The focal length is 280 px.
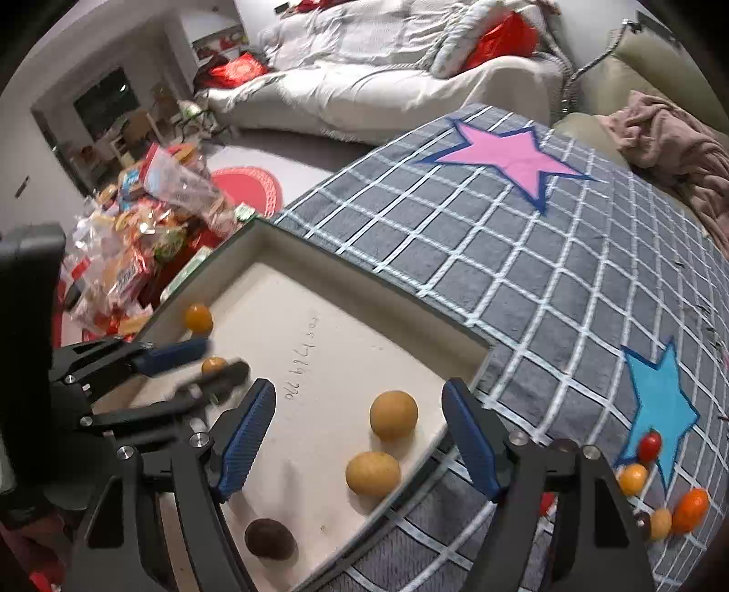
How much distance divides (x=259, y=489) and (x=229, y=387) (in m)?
0.066

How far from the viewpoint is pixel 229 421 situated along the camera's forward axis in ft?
0.272

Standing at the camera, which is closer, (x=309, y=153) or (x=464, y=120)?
(x=464, y=120)

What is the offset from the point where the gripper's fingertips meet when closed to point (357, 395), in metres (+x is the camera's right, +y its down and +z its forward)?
(-0.001, 0.013, 0.032)

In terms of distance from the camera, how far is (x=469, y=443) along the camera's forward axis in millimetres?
82

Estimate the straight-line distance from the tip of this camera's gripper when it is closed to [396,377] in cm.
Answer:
4.0

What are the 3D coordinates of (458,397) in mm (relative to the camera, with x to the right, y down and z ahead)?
(38, 32, 97)

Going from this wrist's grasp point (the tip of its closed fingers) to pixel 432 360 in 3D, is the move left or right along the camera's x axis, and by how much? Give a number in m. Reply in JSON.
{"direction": "right", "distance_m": 0.043}

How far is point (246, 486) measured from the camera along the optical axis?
13.9cm

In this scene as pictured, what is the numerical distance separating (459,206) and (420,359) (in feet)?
0.503

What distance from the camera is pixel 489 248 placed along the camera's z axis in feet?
0.672

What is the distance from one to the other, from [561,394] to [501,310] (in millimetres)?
72

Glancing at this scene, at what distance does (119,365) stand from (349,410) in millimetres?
150

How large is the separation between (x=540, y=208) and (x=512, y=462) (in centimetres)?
25.1

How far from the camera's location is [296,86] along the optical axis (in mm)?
1081

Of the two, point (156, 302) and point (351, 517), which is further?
point (156, 302)

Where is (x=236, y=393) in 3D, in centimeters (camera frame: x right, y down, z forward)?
(-8.2, 5.5, 17.1)

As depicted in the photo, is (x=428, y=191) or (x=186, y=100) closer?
(x=428, y=191)

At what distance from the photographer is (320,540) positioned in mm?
118

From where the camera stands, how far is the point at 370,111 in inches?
35.16

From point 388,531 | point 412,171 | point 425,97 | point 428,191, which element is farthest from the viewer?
point 425,97

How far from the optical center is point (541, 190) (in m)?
0.234

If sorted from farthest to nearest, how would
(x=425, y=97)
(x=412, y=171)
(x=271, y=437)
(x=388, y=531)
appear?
(x=425, y=97) → (x=412, y=171) → (x=271, y=437) → (x=388, y=531)

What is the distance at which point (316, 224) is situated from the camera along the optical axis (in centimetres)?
25.0

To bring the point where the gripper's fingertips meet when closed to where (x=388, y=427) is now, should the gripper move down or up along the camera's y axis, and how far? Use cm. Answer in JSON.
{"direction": "down", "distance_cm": 2.2}

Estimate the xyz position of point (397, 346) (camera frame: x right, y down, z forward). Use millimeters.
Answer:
(24, 22, 173)

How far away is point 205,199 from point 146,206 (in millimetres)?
168
